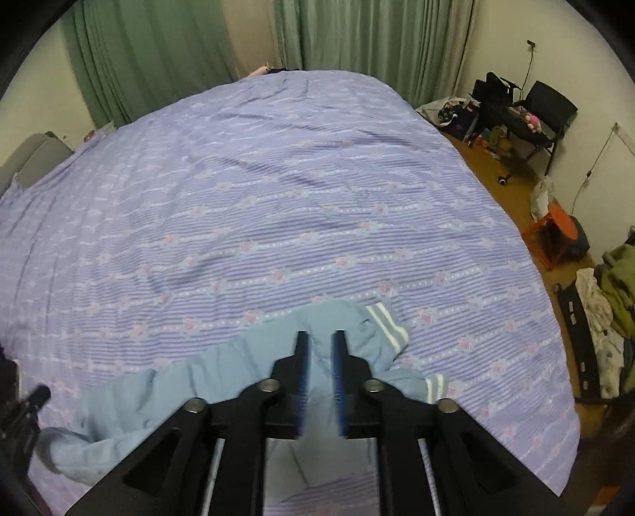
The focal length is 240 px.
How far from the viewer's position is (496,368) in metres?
0.24

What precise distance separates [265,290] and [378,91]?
2.881ft

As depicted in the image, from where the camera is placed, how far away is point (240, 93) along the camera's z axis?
70.3 centimetres

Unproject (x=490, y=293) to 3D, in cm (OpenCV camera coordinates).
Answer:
(25.2, 3.1, 30.0)

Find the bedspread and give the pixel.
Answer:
(277,190)

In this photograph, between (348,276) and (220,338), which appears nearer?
(220,338)

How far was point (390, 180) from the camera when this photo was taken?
1.358ft

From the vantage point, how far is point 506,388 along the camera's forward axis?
0.748ft

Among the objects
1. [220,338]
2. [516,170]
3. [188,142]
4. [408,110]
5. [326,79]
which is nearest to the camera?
[220,338]

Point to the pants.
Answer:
(222, 381)

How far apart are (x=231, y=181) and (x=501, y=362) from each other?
1.703 feet

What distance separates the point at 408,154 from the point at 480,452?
54.3cm

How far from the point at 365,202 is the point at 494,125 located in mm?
1941

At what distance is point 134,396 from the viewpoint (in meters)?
0.17

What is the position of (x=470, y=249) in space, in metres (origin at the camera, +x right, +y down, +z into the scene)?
(0.239, -0.037, 0.340)

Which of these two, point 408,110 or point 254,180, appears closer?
point 254,180

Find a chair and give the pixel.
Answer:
[547,106]

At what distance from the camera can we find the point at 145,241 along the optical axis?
339 millimetres

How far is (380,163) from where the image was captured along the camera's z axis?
0.44 metres

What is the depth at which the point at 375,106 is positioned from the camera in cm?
62.0
